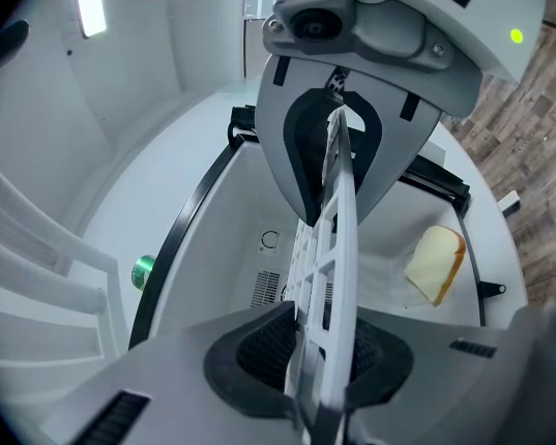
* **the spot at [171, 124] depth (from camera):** 131.0cm
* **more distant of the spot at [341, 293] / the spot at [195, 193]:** the spot at [195, 193]
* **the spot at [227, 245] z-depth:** 24.2cm
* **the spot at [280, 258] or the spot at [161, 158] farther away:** the spot at [161, 158]
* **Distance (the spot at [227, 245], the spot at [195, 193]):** 9.8cm
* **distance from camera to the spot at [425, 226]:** 25.0cm
